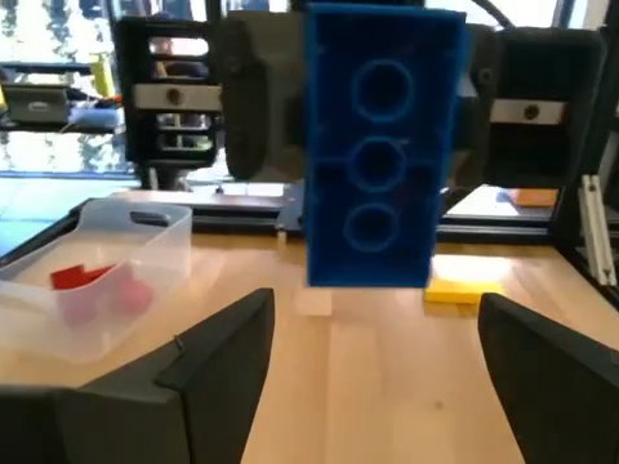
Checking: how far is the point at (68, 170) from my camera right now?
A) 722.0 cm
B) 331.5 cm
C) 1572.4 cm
B) 331.5 cm
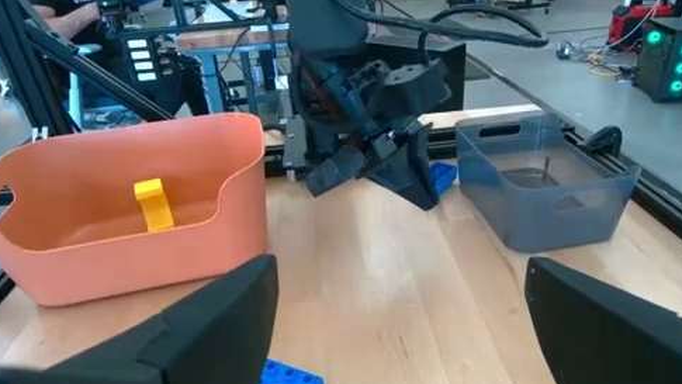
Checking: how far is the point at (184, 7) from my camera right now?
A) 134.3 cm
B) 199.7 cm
B) 199.7 cm
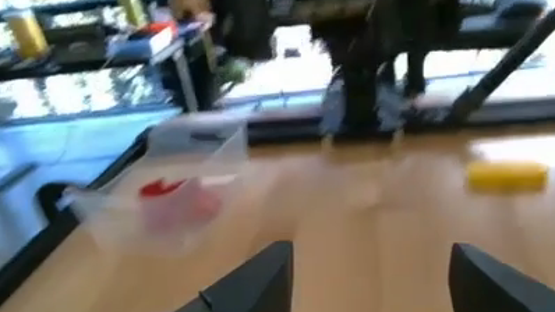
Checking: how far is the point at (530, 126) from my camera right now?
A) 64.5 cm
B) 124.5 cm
A) 64.5 cm
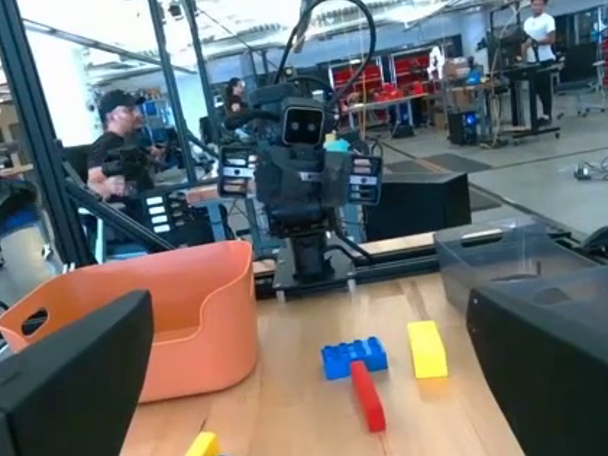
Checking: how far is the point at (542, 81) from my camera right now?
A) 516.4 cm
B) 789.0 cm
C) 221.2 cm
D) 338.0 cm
A) 516.4 cm
